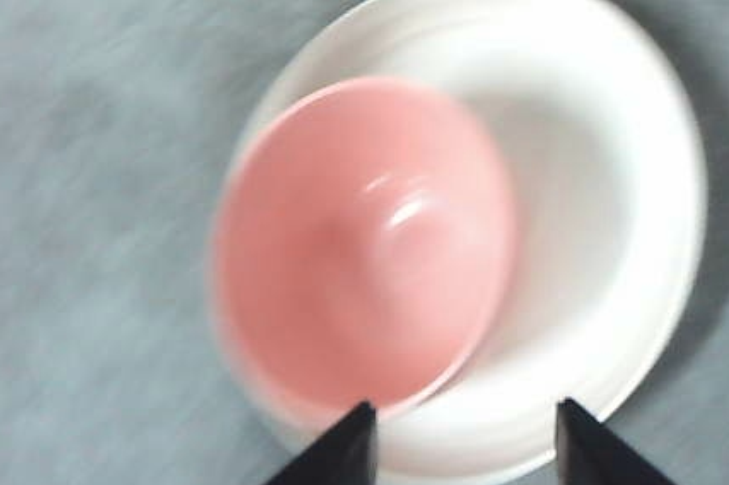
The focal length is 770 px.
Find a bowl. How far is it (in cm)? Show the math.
Pixel: (367, 222)
Opposite edges: (212, 270), (514, 230)
Apparent size = √((514 − 212)² + (270 − 230)²) = 305 px
True size ≈ 11.3 cm
Depth = focal length × true size / apparent size = 770 × 11.3 / 305 = 28.5 cm
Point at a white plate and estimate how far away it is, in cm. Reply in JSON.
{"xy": [579, 98], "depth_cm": 28.8}
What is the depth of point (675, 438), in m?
0.252
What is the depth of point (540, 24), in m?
0.296
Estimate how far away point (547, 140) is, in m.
0.293
